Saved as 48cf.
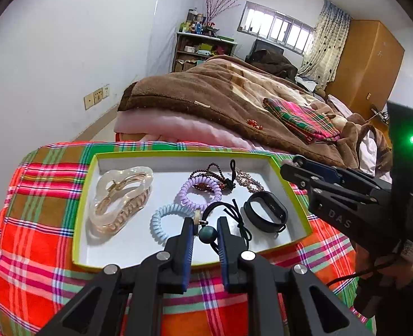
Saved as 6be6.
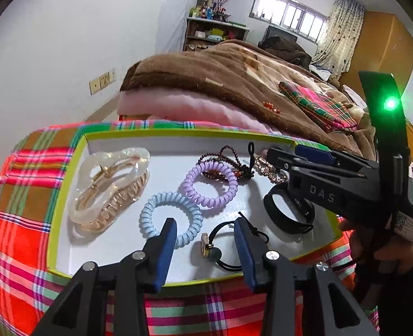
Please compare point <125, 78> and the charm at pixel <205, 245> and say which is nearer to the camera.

the charm at pixel <205, 245>

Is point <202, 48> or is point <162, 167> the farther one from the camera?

point <202, 48>

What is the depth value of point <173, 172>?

about 18.9 cm

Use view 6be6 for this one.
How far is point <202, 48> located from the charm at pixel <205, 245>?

about 228.0 cm

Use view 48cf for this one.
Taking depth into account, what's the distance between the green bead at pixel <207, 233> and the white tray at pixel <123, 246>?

about 11.2 cm

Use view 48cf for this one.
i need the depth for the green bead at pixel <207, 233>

about 10.9 cm

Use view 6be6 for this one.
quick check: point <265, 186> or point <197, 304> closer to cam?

point <197, 304>

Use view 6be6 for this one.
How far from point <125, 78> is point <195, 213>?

about 38.0 cm

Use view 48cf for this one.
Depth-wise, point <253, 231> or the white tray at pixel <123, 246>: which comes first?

the white tray at pixel <123, 246>

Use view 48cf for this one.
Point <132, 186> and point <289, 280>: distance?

about 19.6 cm

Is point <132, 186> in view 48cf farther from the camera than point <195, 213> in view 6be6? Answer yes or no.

yes

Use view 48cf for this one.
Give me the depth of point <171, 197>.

about 22.0 cm

